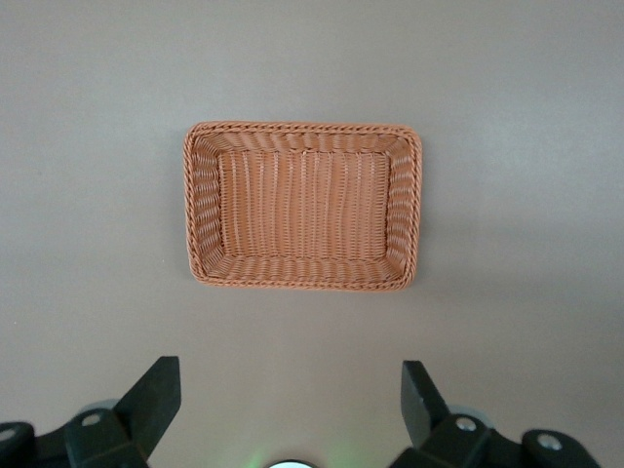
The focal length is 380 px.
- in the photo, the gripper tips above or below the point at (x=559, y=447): above
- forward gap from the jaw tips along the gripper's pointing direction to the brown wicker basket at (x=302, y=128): 15.6in
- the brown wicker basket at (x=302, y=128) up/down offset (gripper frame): up: 7.3in
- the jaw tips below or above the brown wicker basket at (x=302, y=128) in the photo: below
